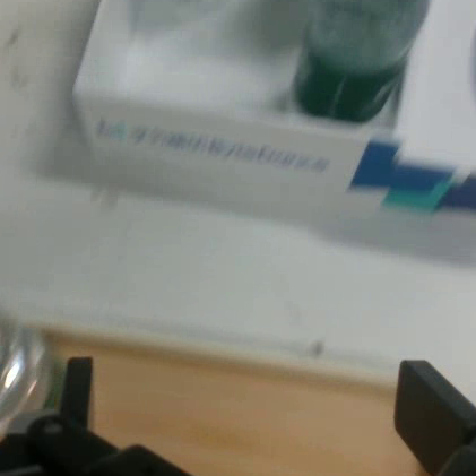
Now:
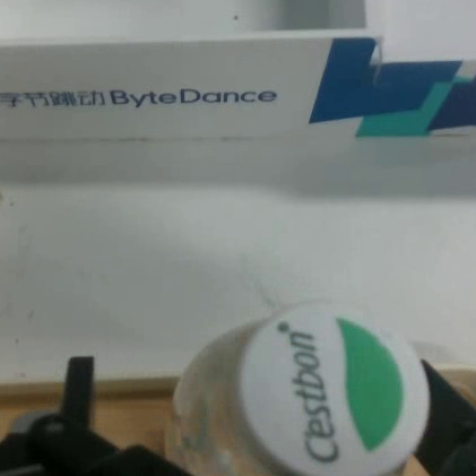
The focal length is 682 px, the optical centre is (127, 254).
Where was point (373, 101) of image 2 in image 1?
[395, 184]
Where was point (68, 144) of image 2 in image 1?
[171, 170]
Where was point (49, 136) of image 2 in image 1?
[158, 162]
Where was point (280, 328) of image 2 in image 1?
moved
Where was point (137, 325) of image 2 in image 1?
[196, 308]
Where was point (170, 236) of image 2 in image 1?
[231, 251]
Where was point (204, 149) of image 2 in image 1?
[268, 193]
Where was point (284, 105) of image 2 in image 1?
[331, 174]
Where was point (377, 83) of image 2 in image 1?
[398, 172]
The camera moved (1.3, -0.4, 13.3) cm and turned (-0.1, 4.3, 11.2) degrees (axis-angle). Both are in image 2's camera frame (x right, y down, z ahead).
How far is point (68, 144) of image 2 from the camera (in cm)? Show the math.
Same point in image 1: (171, 170)
Lens distortion: small
Corrected for the turn = (171, 170) rotated by (0.1, -4.3, -11.2) degrees = (103, 167)
Shift in x = 103 - 68 = 35 px
Pixels from centre = 103 - 127 = -24 px
Depth = (focal length * move right - pixels from centre * move ahead) / shift = (682 * 1.3 - (-24) * 13.3) / 35 = (886.6 - (-319.2)) / 35 = 1205.8 / 35 = 34.5 cm
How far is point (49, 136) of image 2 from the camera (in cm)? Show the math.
Same point in image 1: (158, 162)
Lens distortion: small
Corrected for the turn = (158, 162) rotated by (0.1, -4.3, -11.2) degrees = (89, 161)
Shift in x = 89 - 49 = 40 px
Pixels from centre = 89 - 127 = -38 px
Depth = (focal length * move right - pixels from centre * move ahead) / shift = (682 * 1.3 - (-38) * 13.3) / 40 = (886.6 - (-505.4)) / 40 = 1392 / 40 = 34.8 cm
